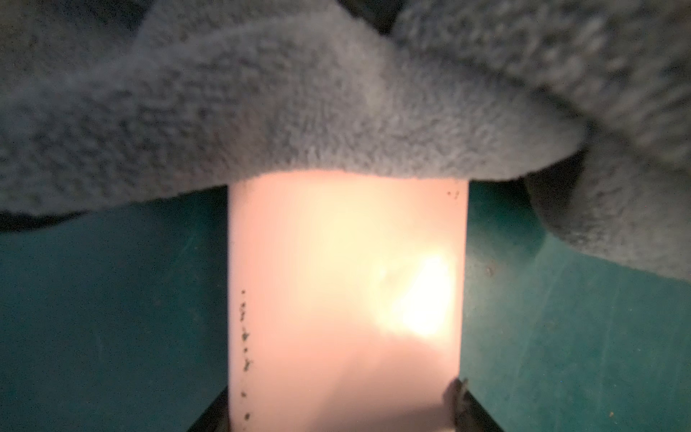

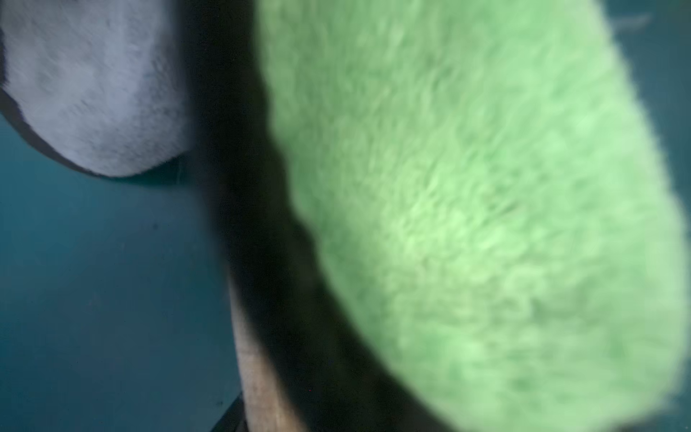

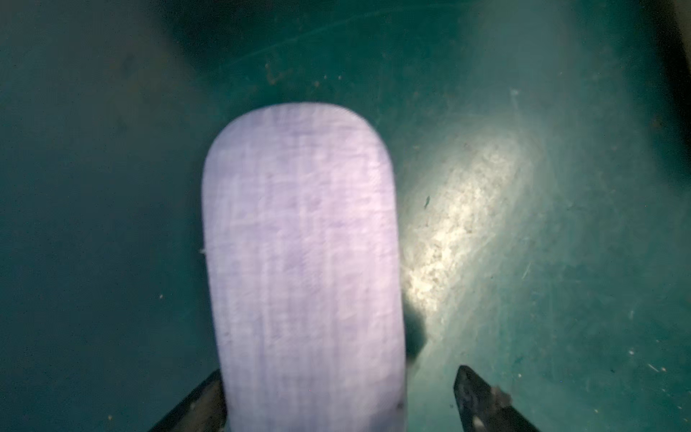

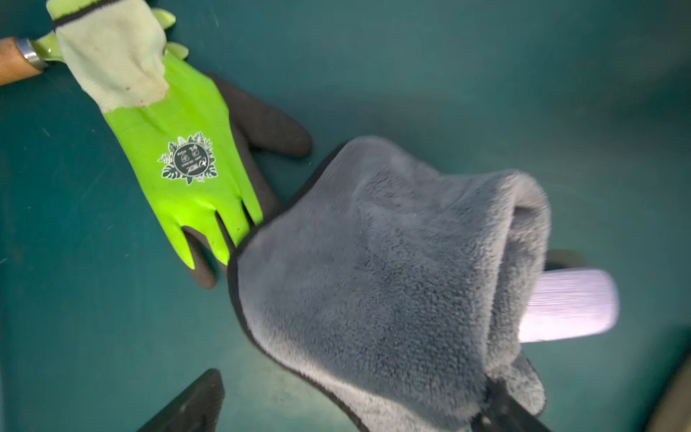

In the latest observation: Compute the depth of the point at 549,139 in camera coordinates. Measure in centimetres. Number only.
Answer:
25.2
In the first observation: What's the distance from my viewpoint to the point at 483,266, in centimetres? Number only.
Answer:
10.4
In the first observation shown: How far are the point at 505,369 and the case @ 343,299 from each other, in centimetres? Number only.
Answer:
9.1
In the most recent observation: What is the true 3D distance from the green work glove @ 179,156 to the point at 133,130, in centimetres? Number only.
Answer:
4.2
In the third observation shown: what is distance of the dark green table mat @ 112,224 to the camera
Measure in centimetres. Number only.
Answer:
9.7
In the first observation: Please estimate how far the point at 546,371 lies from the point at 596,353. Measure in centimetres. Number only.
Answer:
2.7
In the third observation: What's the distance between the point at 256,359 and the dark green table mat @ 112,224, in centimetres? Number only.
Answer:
7.9
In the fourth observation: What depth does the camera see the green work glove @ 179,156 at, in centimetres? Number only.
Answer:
20.7
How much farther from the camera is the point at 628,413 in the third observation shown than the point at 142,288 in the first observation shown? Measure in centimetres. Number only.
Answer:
4.0
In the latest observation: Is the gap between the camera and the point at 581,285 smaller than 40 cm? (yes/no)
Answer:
yes
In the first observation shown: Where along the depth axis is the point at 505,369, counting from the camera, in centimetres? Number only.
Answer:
10.8
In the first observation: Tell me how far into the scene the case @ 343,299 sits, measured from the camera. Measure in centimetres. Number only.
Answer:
7.0
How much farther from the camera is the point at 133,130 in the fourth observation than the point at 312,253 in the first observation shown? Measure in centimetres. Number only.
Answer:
13.6
